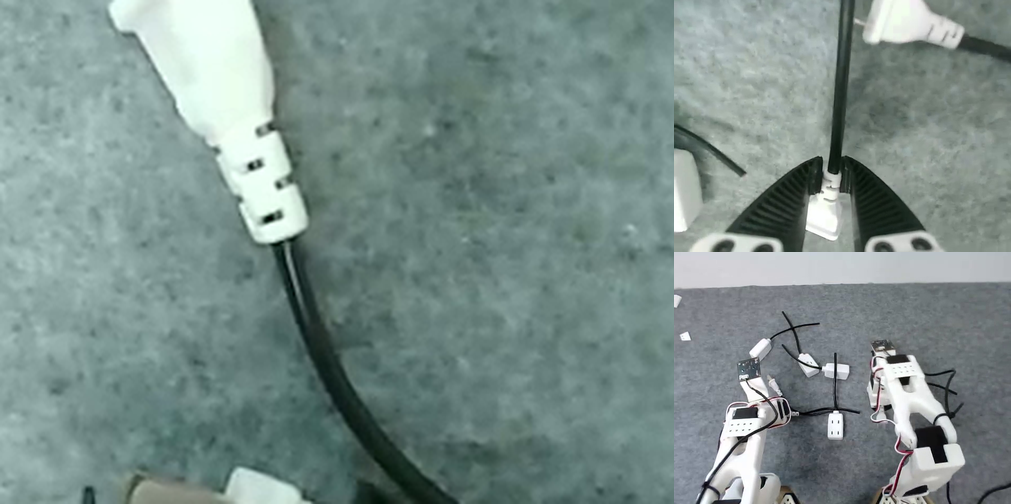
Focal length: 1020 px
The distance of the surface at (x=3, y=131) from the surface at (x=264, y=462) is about 5 cm.
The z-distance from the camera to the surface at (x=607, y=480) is 14 cm.
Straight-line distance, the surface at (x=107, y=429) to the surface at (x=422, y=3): 7 cm.
